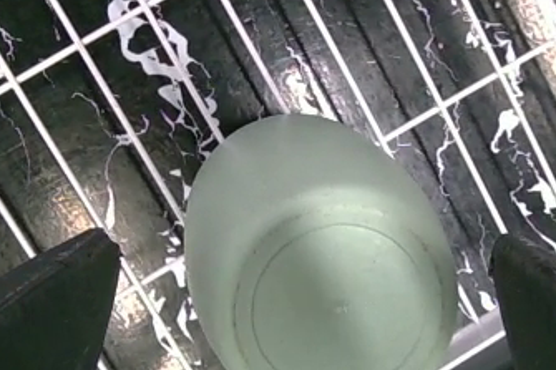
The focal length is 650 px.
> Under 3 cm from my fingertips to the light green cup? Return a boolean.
true
